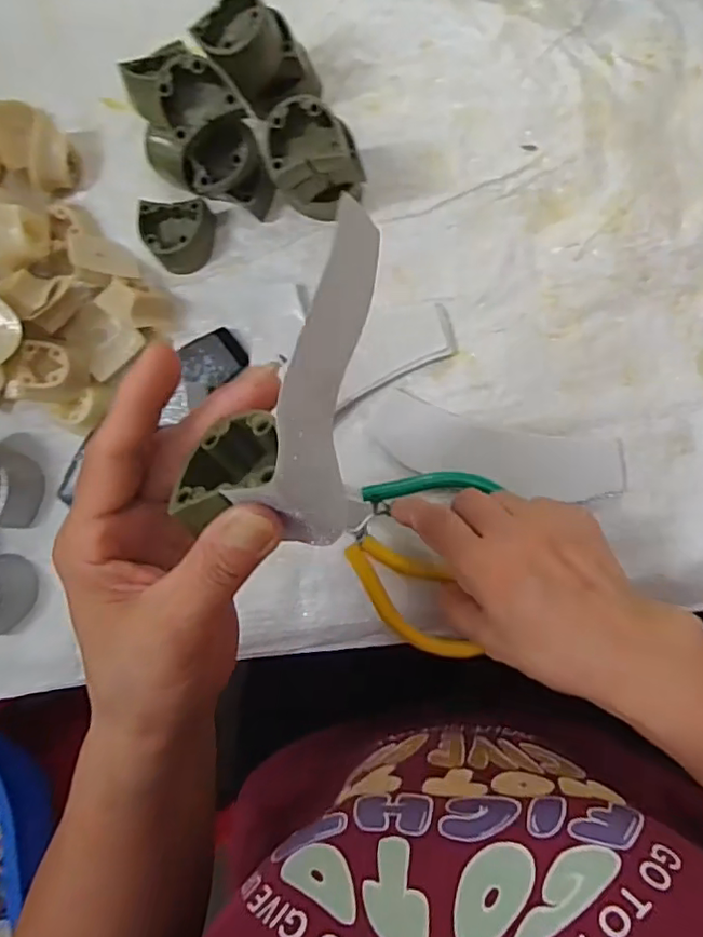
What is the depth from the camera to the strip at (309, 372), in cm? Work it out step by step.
Opposite edges: (356, 201), (233, 504)
Actual span across the view: about 12.3 cm
Span in pixels = sqrt((356 - 233)^2 + (504 - 201)^2) = 327 px
Focal length: about 640 px
Distance = focal length * actual span / span in pixels = 640 * 12.3 / 327 = 24.1 cm
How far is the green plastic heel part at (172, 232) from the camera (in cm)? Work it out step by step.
Opposite edges: (137, 231), (216, 231)
Actual span across the view: about 5.4 cm
Span in pixels = 216 - 137 = 79 px
Distance = focal length * actual span / span in pixels = 640 * 5.4 / 79 = 43.7 cm
